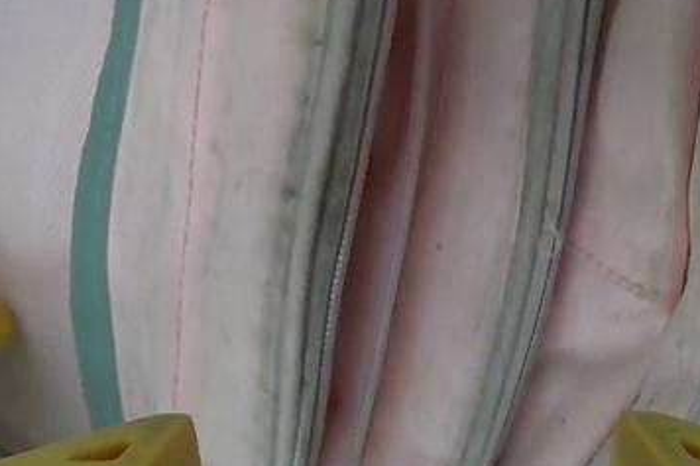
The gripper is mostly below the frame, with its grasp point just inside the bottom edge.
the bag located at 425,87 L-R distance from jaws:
Right by 0.3 centimetres
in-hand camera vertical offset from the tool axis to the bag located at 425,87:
Up by 1.8 centimetres
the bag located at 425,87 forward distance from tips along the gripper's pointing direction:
7.6 centimetres
